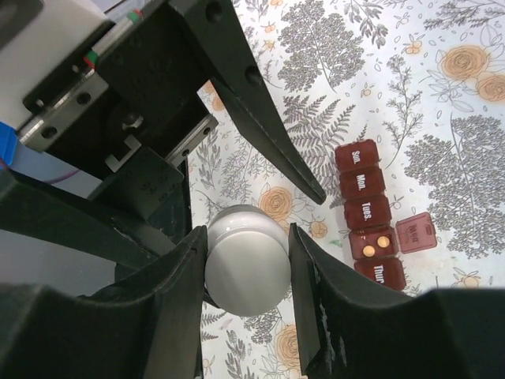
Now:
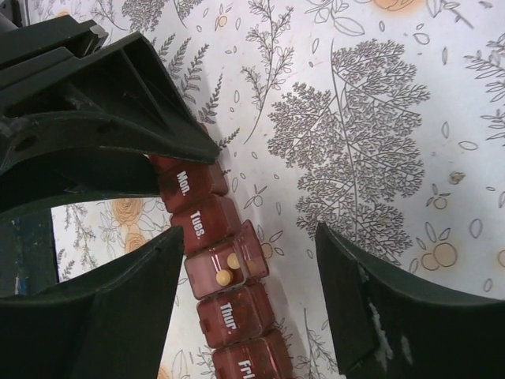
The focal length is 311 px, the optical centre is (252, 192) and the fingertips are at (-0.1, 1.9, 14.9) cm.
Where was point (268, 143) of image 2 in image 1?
[405, 169]
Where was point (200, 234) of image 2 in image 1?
[367, 217]
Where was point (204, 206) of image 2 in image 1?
[374, 200]
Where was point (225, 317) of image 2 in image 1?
[376, 274]
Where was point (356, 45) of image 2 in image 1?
[468, 117]
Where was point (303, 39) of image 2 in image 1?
[430, 110]
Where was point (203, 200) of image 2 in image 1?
[373, 196]
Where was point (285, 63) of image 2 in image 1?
[417, 122]
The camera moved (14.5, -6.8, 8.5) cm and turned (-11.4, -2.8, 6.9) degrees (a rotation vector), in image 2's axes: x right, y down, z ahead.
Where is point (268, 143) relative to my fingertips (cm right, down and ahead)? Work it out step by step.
Same point in image 1: (405, 169)
Lens distortion: small
With the camera's turn undone = (405, 169) rotated by (11.4, 2.8, -6.9) degrees = (423, 83)
Parallax in x = 423 − 268 = 155 px
Pixels from centre = 423 − 252 = 171 px
Depth = (focal length × move right − pixels from centre × move ahead) ÷ parallax = (311 × 14.5 − 171 × 8.5) ÷ 155 = (4509.5 − 1453.5) ÷ 155 = 3056 ÷ 155 = 19.7 cm
Right of the camera = (x − centre x) × depth ÷ focal length = (268 − 252) × 19.7 ÷ 311 = 1.0 cm
Down from the camera = (y − centre y) × depth ÷ focal length = (143 − 192) × 19.7 ÷ 311 = -3.1 cm
Offset = (right, down, depth) − fingertips = (1.0, -3.1, 19.7) − (-0.1, 1.9, 14.9) = (1.1, -5.0, 4.8) cm
Would closing now pinch that exact spot? no
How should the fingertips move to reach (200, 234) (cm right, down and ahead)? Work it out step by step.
Same point in image 1: (367, 217)
Lens distortion: small
With the camera's turn undone = (367, 217) rotated by (11.4, 2.8, -6.9) degrees = (384, 140)
Parallax in x = 384 − 200 = 184 px
Pixels from centre = 384 − 252 = 132 px
Depth = (focal length × move right − pixels from centre × move ahead) ÷ parallax = (311 × 14.5 − 132 × 8.5) ÷ 184 = (4509.5 − 1122) ÷ 184 = 3387.5 ÷ 184 = 18.4 cm
Right of the camera = (x − centre x) × depth ÷ focal length = (200 − 252) × 18.4 ÷ 311 = -3.1 cm
Down from the camera = (y − centre y) × depth ÷ focal length = (234 − 192) × 18.4 ÷ 311 = 2.5 cm
Offset = (right, down, depth) − fingertips = (-3.1, 2.5, 18.4) − (-0.1, 1.9, 14.9) = (-3.0, 0.6, 3.5) cm
Would closing now pinch that exact spot? no
